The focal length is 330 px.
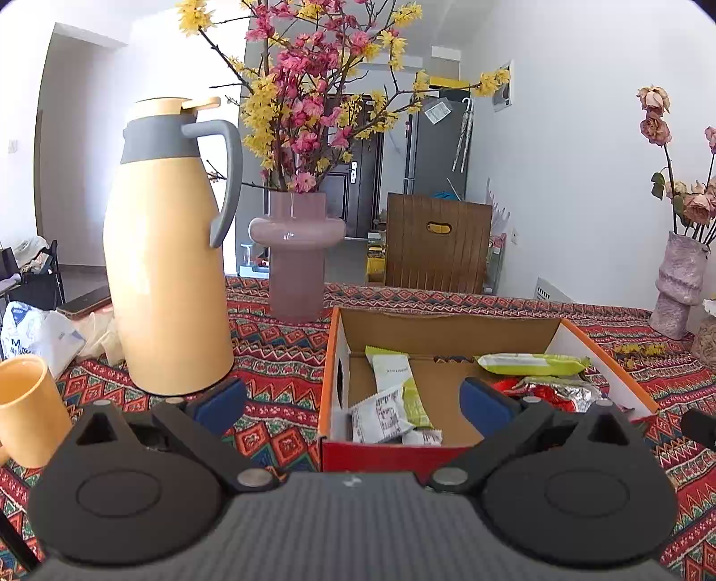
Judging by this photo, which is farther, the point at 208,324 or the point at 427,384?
the point at 427,384

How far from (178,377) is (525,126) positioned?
6.812 feet

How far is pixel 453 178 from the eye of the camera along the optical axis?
2.87 m

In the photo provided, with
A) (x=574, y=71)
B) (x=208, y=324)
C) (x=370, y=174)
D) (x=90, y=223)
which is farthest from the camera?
(x=370, y=174)

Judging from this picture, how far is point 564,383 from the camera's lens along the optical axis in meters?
0.28

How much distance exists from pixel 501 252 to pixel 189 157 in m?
2.08

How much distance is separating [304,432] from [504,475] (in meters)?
0.27

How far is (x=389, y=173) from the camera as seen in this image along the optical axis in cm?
442.0

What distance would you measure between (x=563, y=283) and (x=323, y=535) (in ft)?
5.13

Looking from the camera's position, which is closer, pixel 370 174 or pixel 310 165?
pixel 310 165

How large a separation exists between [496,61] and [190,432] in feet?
9.23

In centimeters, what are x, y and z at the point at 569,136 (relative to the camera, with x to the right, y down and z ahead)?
(98.6, -73.9, 115.8)

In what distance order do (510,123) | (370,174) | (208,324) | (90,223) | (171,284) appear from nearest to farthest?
(171,284) < (208,324) < (510,123) < (90,223) < (370,174)

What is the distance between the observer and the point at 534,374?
1.127 ft

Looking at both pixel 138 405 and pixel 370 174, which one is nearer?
pixel 138 405

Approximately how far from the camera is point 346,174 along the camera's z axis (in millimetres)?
4557

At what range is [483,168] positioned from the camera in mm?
2411

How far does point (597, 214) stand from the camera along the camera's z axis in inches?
40.45

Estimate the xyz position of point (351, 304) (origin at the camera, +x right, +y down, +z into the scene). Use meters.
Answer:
(-0.005, 0.012, 0.602)

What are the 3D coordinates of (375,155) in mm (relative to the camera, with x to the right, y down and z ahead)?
(312, -2029, 4446)

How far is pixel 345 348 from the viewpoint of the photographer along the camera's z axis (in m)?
0.40

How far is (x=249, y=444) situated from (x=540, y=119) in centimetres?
192.3

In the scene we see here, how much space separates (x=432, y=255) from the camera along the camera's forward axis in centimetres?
120.1
